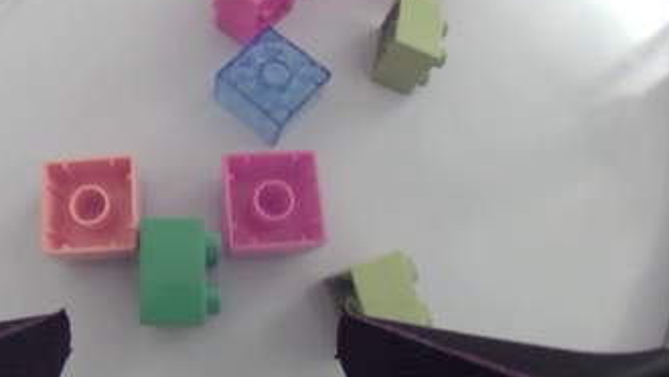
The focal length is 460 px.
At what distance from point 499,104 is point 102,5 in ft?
0.624

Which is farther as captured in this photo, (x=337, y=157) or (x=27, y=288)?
(x=337, y=157)

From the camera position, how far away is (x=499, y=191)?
0.658 ft

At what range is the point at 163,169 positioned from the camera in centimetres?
16.0

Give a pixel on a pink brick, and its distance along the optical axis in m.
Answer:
(274, 201), 0.152 m

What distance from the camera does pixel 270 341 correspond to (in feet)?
0.508

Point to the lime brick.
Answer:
(388, 288)

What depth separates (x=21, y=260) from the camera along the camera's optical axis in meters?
0.135

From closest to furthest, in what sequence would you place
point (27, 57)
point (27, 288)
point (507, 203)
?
point (27, 288)
point (27, 57)
point (507, 203)

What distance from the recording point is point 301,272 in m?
0.165

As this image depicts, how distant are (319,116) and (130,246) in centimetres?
9.1

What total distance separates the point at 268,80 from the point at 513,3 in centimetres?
17.1

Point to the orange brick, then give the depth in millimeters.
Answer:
(88, 205), 134 millimeters

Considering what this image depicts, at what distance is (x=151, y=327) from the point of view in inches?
5.67

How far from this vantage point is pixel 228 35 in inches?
7.18

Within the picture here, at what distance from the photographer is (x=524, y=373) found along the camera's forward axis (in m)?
0.056

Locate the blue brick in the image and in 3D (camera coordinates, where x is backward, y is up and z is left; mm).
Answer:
[270, 84], at (-162, 38, 22)

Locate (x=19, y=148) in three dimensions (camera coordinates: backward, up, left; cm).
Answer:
(-14.5, 1.7, 11.9)

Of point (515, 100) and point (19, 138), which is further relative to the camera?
point (515, 100)

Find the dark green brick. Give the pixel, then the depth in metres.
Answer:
[177, 272], 0.123 metres

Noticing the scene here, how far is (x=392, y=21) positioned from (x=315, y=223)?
0.092 metres

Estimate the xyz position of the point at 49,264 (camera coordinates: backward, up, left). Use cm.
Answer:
(-13.8, -2.7, 10.0)
